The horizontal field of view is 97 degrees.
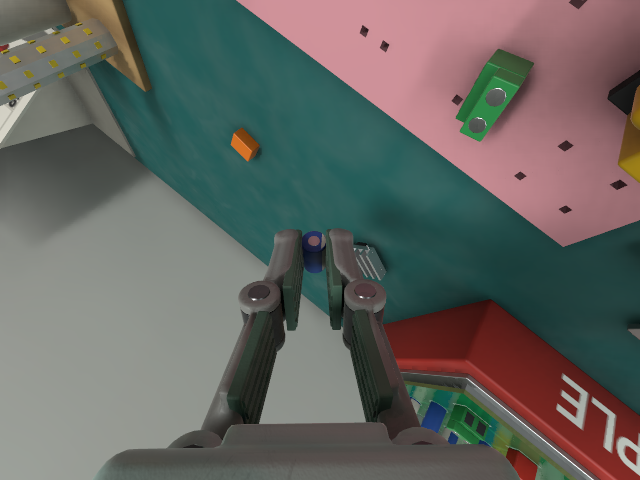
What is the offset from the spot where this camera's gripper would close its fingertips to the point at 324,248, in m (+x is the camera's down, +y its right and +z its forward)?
(-0.008, 0.005, 0.002)

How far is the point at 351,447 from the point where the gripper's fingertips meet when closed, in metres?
0.090

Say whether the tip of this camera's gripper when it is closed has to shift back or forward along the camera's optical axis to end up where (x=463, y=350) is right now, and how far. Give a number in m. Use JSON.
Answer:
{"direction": "forward", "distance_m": 0.046}

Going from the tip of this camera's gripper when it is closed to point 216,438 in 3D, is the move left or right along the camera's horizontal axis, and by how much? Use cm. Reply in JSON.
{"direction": "left", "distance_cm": 2.0}

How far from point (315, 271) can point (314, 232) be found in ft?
0.076

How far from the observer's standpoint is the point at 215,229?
48.9 cm

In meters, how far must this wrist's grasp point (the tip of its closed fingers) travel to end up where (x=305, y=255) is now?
0.009

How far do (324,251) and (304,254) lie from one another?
0.010m

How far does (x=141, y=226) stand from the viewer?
461 mm

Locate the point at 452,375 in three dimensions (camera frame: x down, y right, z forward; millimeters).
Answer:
(93, 90, 194)

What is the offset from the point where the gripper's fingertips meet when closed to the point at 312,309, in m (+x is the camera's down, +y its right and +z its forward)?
(0.105, -0.010, 0.342)

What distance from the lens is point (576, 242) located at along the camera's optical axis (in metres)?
0.133

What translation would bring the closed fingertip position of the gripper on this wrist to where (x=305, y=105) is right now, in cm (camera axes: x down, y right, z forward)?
(-9.4, -0.6, 3.6)

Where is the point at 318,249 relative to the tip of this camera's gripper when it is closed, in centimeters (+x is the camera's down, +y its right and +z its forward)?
(-0.8, 0.2, 0.1)

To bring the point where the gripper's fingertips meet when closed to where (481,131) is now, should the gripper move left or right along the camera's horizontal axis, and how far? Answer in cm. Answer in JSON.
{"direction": "right", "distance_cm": 5.7}

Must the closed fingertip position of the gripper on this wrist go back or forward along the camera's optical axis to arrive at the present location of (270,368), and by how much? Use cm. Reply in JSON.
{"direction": "back", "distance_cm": 3.8}

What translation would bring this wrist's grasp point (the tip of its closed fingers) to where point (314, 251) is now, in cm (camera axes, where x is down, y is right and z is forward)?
(-0.7, 0.0, 0.0)

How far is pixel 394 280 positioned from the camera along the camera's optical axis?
0.257 m

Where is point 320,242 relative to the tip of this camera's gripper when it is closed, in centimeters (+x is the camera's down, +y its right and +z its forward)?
(-1.1, 0.3, 0.3)
